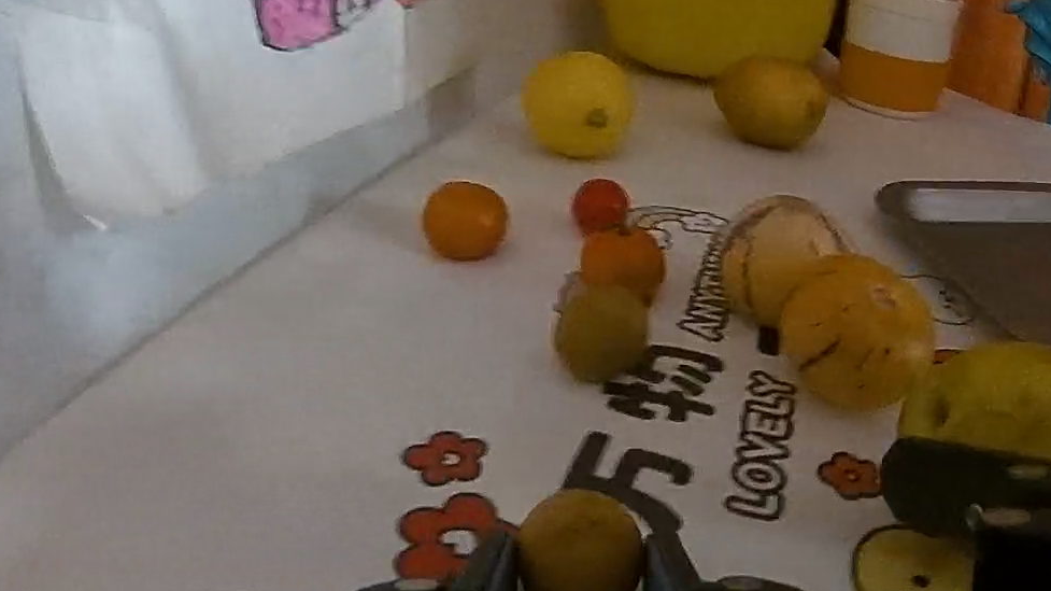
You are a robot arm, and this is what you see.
Keeping the brownish-yellow fruit located at [855, 327] visible while masking the small orange fruit located at [462, 215], from which side of the image should a card slide in: right or left?
Left.
Would denying that the brownish-yellow fruit located at [855, 327] is to the left of the small orange fruit located at [462, 215] be a mistake?
No.
If this image were displayed normally, would the yellow bowl located at [694, 16] show up on the left or right half?
Right.
If each object's y is its pixel distance from the top edge of the image, which is nearer zero, the small orange fruit located at [462, 215] or the brownish-yellow fruit located at [855, 327]?
The small orange fruit.
A laser rangefinder at the camera fires one pulse that strikes both the small brownish-green round fruit located at [581, 546] and the brownish-yellow fruit located at [855, 327]. Does the reflection off the small brownish-green round fruit located at [581, 546] come back later?
No.
Is it true that the yellow bowl located at [694, 16] is anywhere but the right half of the image?
No.
